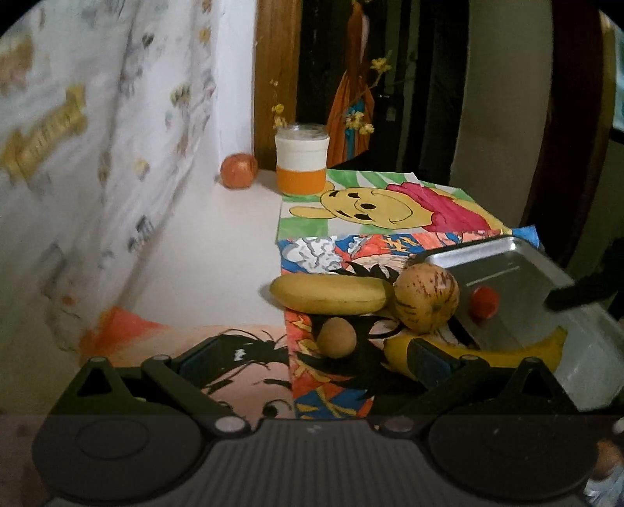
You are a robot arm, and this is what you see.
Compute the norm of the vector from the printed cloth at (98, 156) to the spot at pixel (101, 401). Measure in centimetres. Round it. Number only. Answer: 15
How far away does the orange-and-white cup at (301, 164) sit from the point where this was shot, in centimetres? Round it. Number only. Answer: 41
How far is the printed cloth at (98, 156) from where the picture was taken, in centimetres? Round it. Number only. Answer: 13
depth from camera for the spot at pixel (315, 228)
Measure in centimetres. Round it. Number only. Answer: 36
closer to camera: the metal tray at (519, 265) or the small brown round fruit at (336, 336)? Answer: small brown round fruit
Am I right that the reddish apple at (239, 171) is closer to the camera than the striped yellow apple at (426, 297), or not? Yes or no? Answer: no
